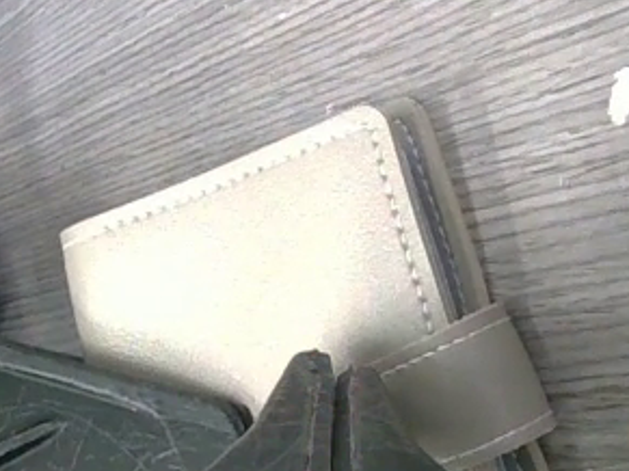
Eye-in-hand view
Estimate the camera's range to point [27, 61].
approx. 26.9cm
Does the camera see point [275, 312] at a greater distance than point [284, 44]? Return a boolean.
false
How far from the camera would you say point [526, 184] is?
approx. 15.3cm
Compute the norm of the vector from point [27, 61] to point [253, 240].
approx. 13.4cm
Quick check: how far is point [284, 44] from point [275, 312]?
approx. 6.0cm
